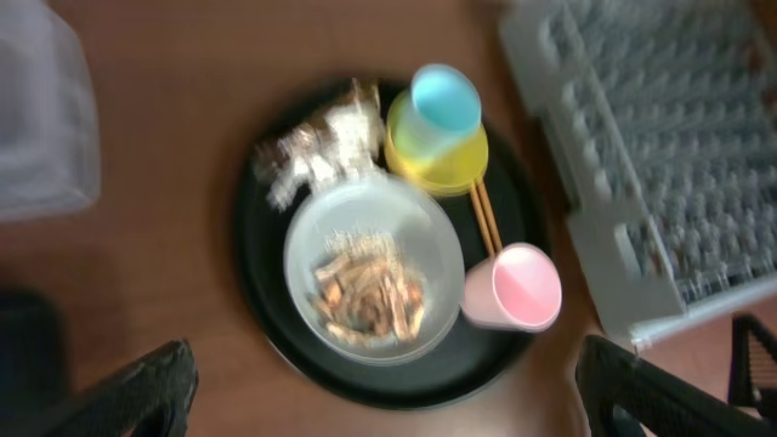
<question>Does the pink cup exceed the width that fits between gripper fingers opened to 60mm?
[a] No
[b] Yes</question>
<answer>[b]</answer>
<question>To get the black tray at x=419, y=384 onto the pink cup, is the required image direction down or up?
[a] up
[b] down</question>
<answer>[a]</answer>
